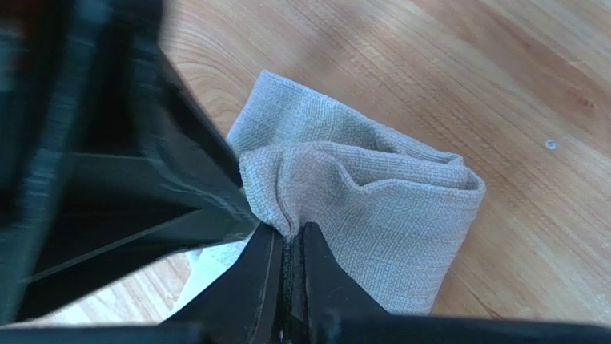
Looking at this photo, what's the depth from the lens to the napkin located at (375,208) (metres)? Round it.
It's roughly 0.14m from the lens.

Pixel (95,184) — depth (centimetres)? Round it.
The depth is 11cm.

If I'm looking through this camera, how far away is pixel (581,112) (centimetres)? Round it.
It's about 16cm away.

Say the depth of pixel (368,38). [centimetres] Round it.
The camera is 19cm from pixel (368,38).

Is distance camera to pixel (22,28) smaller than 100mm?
Yes.

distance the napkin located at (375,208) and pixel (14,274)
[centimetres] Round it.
About 9cm apart.

